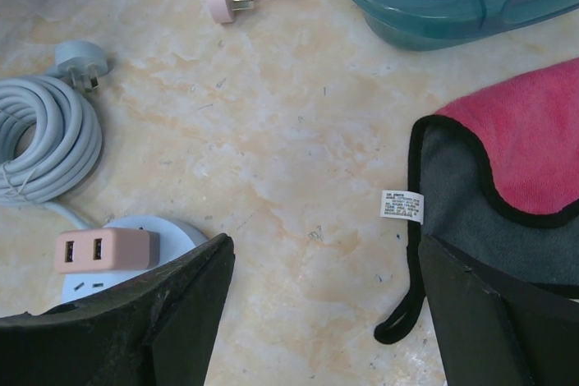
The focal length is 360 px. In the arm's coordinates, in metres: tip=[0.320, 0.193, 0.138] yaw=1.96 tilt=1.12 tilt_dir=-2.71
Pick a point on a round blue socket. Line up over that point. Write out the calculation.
Round blue socket: at (177, 240)
Spot straight below the gripper: (343, 258)
Offset right in the picture ≈ -0.115 m
Offset up in the picture ≈ 0.012 m
Picture right, in the arm's axes = (cos(yaw), sin(yaw)) = (cos(1.96), sin(1.96)) = (-0.379, 0.925)
Picture up, in the arm's axes = (-sin(yaw), cos(yaw)) = (-0.925, -0.379)
Move = offset right × picture right + offset up × picture up = -0.115 × (-0.379, 0.925) + 0.012 × (-0.925, -0.379) = (0.032, -0.111) m
Goal = tip + move = (0.320, 0.193) + (0.032, -0.111) = (0.352, 0.082) m
Length of the move = √(0.032² + (-0.111)²) = 0.116 m
Lined up before moving (within 0.02 m)? 0.116 ≥ 0.02, so no
